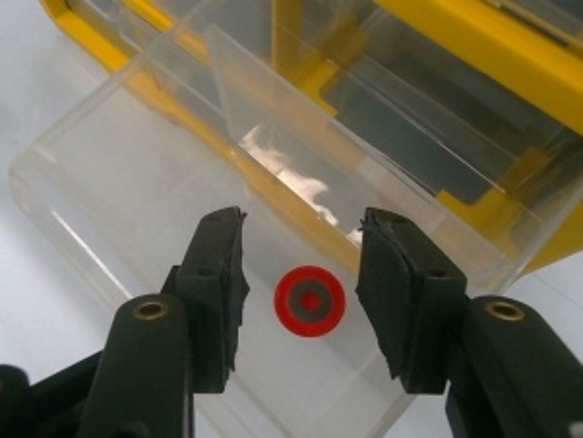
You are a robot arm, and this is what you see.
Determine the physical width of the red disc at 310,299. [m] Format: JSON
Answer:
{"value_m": 0.028}
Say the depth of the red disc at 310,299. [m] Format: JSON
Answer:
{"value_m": 0.174}
